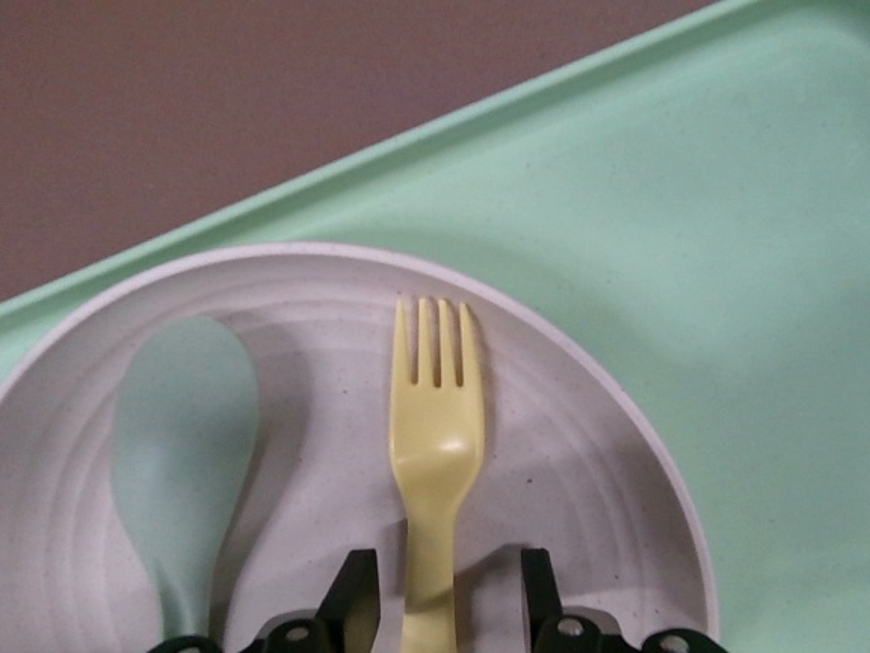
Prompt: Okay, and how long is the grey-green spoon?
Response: 7.2 cm.

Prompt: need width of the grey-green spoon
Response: 3.2 cm.

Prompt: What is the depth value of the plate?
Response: 15.8 cm.

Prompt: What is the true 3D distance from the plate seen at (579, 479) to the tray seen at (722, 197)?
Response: 8.3 cm.

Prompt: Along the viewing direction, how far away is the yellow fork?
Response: 14.8 cm.

